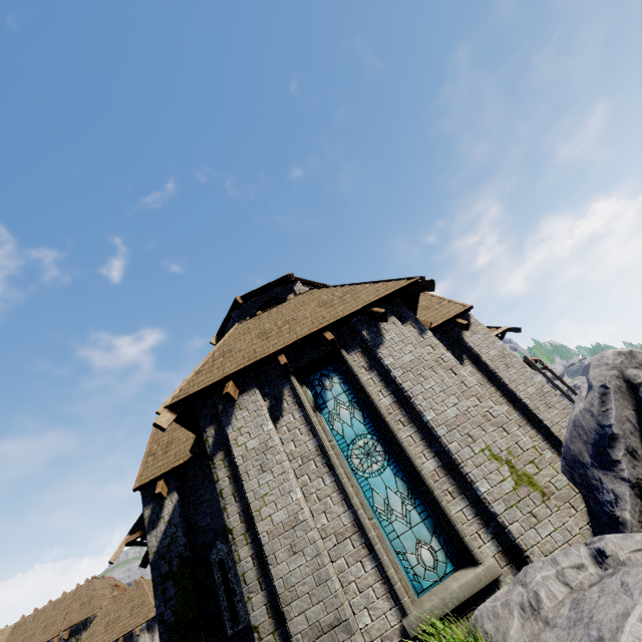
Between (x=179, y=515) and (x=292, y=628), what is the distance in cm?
534

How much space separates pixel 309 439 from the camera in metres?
6.89

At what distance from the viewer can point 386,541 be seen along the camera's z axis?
575cm

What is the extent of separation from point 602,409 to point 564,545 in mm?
2379

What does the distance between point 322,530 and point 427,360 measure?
4.06 meters

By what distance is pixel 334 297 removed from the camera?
9656 millimetres

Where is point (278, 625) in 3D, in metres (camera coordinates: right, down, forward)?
(-0.69, 4.95, 5.21)

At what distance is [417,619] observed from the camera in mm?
4926

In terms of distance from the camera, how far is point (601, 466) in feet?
17.9

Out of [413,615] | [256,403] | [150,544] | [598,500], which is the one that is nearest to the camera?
[413,615]

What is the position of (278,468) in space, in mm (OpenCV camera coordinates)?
(-854, 2964, 6430)

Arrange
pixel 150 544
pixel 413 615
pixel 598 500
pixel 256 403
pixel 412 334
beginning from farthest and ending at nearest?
1. pixel 150 544
2. pixel 412 334
3. pixel 256 403
4. pixel 598 500
5. pixel 413 615

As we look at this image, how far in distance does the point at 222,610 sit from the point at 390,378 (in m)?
6.91

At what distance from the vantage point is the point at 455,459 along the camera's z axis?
607cm

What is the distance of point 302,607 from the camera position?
515 centimetres

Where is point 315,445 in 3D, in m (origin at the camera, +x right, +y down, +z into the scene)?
(-0.12, 2.64, 6.79)

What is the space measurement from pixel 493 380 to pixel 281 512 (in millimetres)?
7564

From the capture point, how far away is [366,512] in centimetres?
603

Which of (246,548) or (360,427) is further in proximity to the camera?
(360,427)

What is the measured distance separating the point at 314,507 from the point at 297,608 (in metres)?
1.47

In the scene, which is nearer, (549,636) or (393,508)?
(549,636)

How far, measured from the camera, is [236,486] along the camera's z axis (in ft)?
21.5

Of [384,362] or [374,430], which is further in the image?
[384,362]
